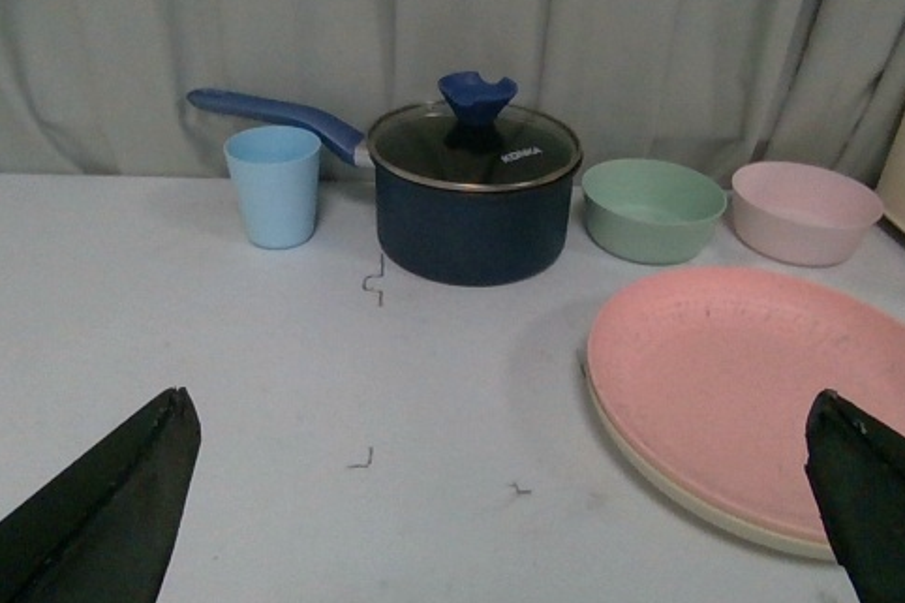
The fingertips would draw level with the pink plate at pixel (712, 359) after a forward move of 307 mm.
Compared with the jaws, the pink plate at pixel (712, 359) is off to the right.
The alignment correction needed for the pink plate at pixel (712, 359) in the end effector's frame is 184 mm right and 245 mm down.
